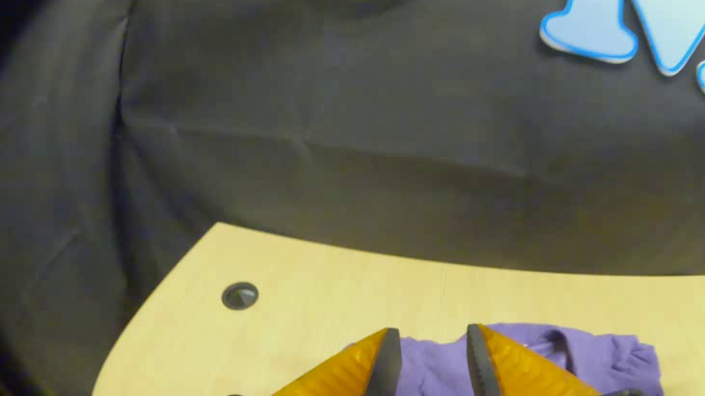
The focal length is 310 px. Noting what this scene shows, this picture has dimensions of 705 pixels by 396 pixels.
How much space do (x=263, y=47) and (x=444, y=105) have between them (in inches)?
11.30

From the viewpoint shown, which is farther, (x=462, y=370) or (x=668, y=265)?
(x=668, y=265)

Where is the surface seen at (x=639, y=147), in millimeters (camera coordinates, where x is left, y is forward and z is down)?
(-357, 260, -78)

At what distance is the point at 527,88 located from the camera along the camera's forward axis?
282 mm

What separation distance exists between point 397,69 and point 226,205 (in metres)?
0.455

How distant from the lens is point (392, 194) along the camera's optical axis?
1.417 feet

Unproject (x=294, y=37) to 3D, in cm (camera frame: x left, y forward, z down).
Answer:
(9.4, 37.0, -24.8)

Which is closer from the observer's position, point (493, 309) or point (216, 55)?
point (493, 309)

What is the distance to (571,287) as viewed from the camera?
0.381m

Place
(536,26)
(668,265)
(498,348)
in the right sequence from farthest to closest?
(668,265) → (536,26) → (498,348)

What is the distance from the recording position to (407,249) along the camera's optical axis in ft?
1.570

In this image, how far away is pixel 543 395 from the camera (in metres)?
0.066

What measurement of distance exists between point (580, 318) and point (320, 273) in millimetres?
400

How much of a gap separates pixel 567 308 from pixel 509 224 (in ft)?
0.585

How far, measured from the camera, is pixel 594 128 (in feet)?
0.904

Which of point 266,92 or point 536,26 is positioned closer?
point 536,26

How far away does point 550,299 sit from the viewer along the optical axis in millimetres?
370

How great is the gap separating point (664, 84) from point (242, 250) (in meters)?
0.696

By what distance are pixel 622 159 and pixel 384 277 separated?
1.290ft

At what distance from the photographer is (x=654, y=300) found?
0.301 m

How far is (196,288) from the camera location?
422mm

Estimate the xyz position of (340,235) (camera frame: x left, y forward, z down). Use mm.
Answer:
(21, 512, 70)

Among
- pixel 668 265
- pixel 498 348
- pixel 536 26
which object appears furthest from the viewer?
pixel 668 265
